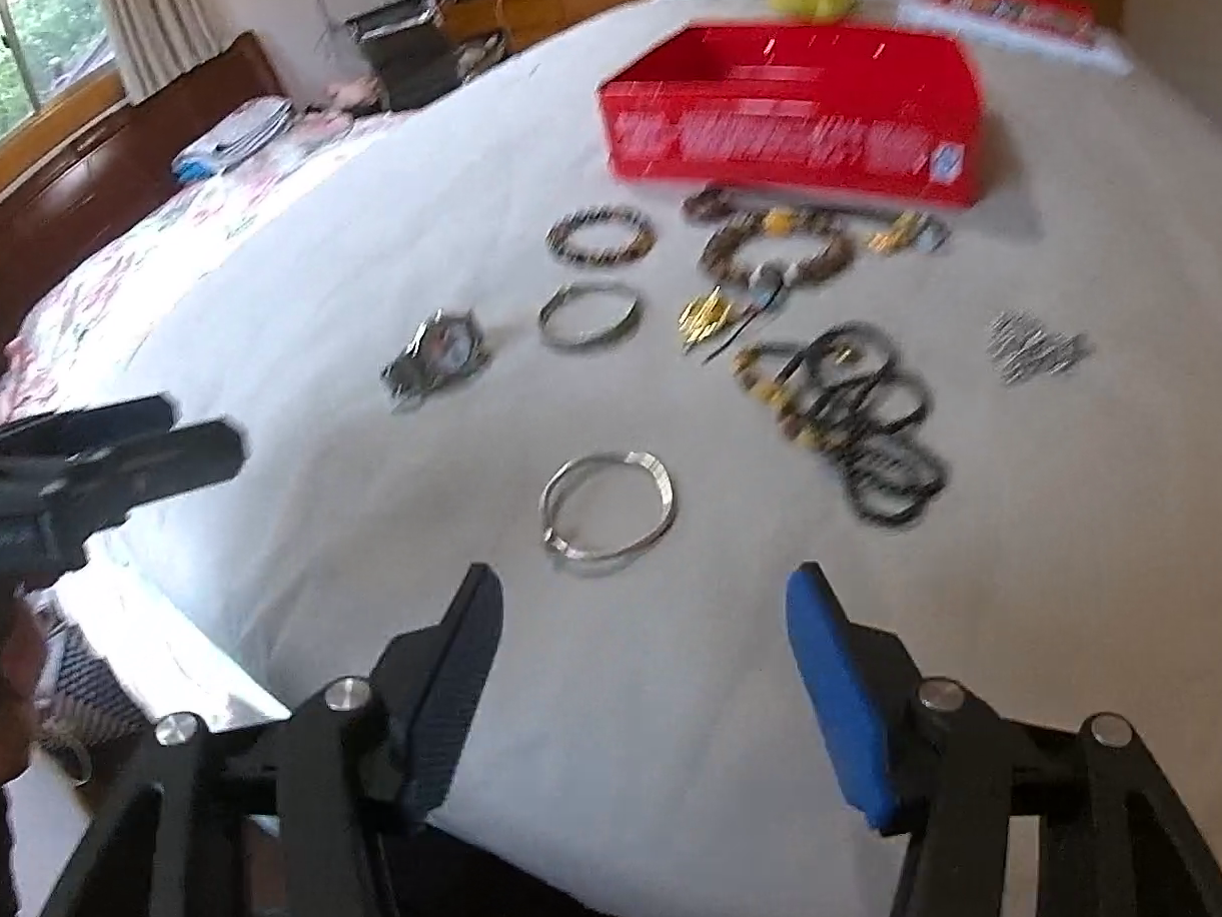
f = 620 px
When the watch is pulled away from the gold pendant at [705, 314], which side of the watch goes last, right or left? right
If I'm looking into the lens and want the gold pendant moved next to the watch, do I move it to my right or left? right
